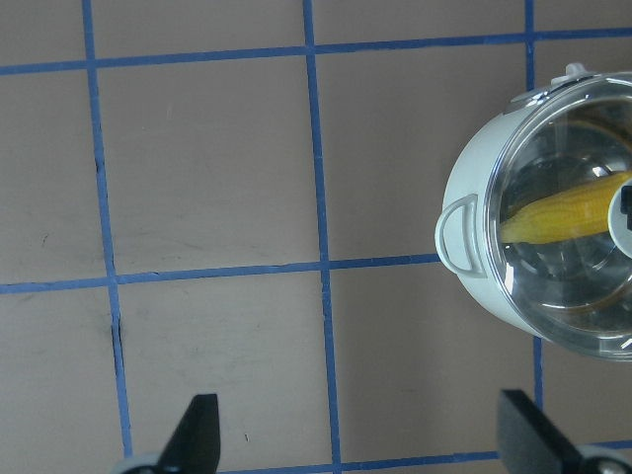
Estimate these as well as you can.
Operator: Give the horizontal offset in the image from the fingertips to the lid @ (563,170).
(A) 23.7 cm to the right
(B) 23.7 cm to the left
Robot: A
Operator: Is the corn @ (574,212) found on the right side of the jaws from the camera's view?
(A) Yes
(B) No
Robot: A
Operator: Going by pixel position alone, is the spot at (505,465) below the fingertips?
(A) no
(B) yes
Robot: B
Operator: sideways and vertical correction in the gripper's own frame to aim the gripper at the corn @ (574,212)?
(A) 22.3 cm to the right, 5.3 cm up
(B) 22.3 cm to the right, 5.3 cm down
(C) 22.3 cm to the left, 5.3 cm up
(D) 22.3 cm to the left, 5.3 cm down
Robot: A
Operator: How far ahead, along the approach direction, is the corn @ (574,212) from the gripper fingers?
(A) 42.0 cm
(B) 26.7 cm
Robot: B
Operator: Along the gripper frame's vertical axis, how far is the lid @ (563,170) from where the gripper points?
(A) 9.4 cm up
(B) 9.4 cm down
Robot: A
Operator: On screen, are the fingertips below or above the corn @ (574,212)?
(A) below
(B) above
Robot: A
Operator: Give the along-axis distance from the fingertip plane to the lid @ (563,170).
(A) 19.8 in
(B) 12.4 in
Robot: B
